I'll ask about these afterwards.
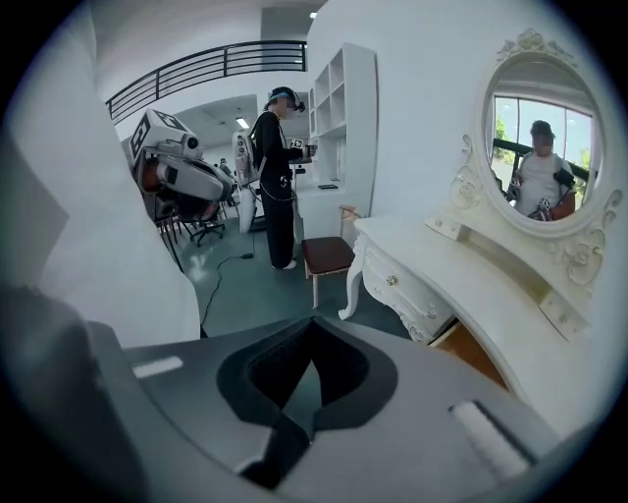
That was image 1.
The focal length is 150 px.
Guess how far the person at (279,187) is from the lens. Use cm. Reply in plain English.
I'd say 98 centimeters.
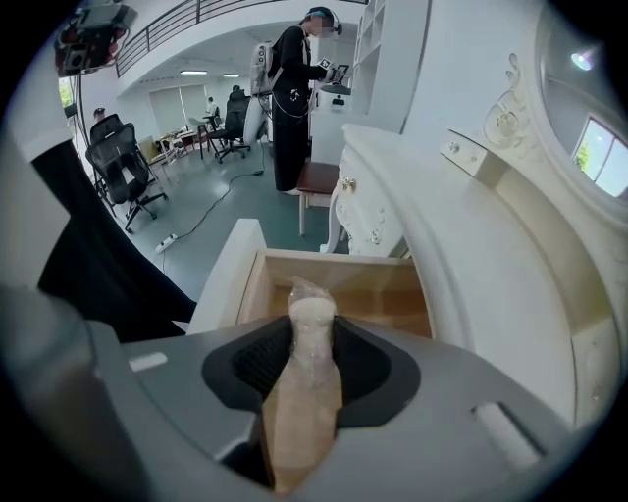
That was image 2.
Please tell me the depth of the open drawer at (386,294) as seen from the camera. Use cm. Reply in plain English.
Looks like 20 centimeters.
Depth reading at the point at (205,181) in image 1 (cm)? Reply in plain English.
I'd say 14 centimeters.
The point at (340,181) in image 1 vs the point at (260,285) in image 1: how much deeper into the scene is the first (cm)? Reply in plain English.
Around 25 centimeters deeper.
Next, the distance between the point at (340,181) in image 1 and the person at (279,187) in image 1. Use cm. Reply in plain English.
Best guess: 83 centimeters.
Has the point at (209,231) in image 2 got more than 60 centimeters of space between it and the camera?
yes
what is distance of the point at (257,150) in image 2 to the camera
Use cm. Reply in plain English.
Looks like 207 centimeters.
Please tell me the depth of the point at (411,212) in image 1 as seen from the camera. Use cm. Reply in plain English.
Around 79 centimeters.
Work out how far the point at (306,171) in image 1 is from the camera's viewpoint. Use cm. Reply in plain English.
206 centimeters, roughly.
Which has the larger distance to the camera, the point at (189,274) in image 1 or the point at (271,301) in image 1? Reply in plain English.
Farther: the point at (189,274) in image 1
